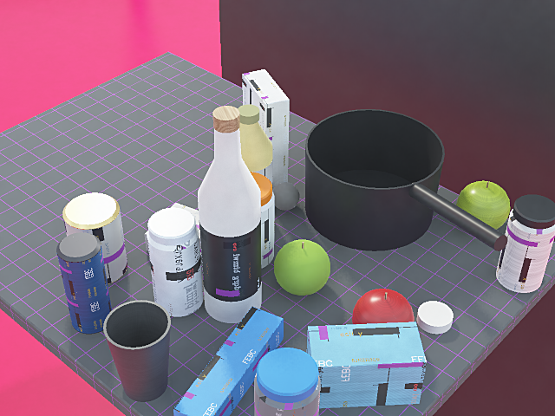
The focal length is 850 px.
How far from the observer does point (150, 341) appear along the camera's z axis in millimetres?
1020

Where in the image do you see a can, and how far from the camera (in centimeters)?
(101,224), 109.4 centimeters

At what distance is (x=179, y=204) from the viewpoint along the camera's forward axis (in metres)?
1.25

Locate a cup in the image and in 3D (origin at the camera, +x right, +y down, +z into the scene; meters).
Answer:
(145, 361), at (-0.149, 0.173, 0.952)

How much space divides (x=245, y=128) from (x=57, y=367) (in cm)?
116.1

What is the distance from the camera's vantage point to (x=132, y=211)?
128.3cm

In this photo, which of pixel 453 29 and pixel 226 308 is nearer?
pixel 226 308

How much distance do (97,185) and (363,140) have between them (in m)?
0.42

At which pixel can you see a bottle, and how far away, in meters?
(230, 225), 1.002 meters

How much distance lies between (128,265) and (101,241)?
0.09m

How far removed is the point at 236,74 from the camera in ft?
5.92

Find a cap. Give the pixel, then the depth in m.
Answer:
(434,317), 1.099 m

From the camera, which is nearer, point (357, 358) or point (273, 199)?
point (357, 358)

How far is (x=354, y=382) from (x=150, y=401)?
0.24 m

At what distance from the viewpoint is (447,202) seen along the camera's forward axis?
1105mm

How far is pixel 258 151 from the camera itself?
1.16 meters

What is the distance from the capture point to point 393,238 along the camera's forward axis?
3.962ft

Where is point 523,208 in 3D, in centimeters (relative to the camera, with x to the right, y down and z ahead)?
(31.6, 0.1, 108.9)

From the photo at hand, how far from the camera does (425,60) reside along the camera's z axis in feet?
4.72

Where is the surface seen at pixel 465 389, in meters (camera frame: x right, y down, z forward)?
(0.395, 0.382, 1.783)
